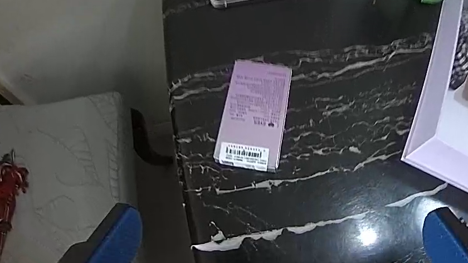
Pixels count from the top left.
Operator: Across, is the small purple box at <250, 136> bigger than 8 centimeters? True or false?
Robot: False
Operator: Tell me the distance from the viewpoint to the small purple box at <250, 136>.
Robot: 26.4 centimeters or so.
